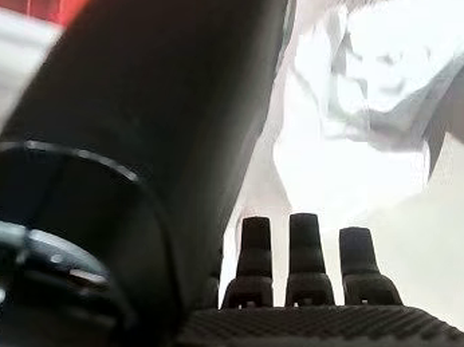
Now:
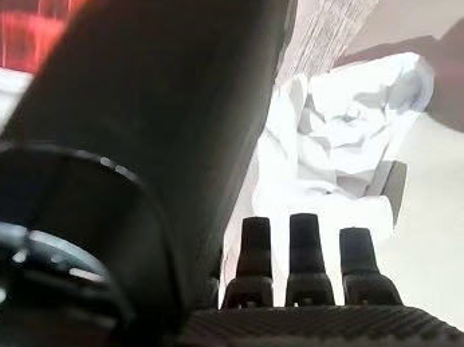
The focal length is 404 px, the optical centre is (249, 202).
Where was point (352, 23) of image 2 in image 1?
out of view
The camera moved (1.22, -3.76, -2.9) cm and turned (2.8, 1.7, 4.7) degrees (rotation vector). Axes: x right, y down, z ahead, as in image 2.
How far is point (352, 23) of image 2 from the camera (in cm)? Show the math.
Same point in image 1: out of view, so can't triangulate
Depth by eye ~ 131.7 cm
